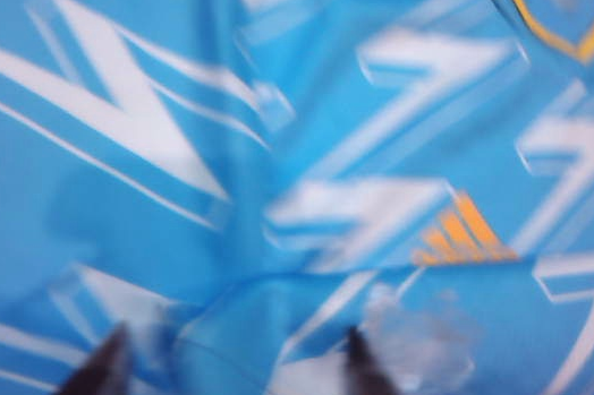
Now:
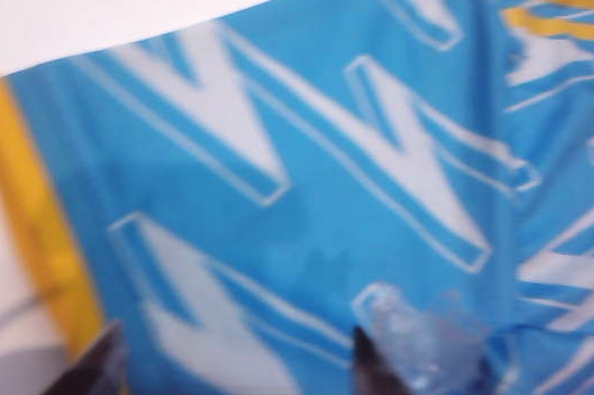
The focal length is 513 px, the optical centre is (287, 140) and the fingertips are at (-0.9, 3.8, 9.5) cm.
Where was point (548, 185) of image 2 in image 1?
[304, 111]
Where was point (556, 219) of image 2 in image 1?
[316, 147]
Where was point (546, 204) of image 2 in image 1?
[304, 133]
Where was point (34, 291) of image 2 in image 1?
out of view
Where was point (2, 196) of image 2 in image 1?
out of view
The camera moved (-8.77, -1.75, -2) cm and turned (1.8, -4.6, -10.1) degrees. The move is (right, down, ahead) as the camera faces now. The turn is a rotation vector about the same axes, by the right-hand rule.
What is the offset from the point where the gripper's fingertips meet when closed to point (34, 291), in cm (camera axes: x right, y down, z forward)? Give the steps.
Same point in image 1: out of view, so can't triangulate
Estimated depth ≈ 15.9 cm
Right of the camera = (x - centre x) · depth / focal length = (34 - 287) · 15.9 / 513 = -7.8 cm
Down from the camera = (y - centre y) · depth / focal length = (291 - 140) · 15.9 / 513 = 4.7 cm
From the fingertips = (right, down, depth) - fingertips = (-7.8, 4.7, 15.9) - (-0.9, 3.8, 9.5) = (-6.9, 0.9, 6.4) cm
Between the fingers? no
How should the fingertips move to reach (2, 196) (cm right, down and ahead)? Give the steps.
Same point in image 1: out of view, so can't triangulate
Estimated depth ≈ 16.3 cm
Right of the camera = (x - centre x) · depth / focal length = (2 - 287) · 16.3 / 513 = -9.1 cm
Down from the camera = (y - centre y) · depth / focal length = (196 - 140) · 16.3 / 513 = 1.8 cm
From the fingertips = (right, down, depth) - fingertips = (-9.1, 1.8, 16.3) - (-0.9, 3.8, 9.5) = (-8.2, -2.0, 6.8) cm
Between the fingers? no
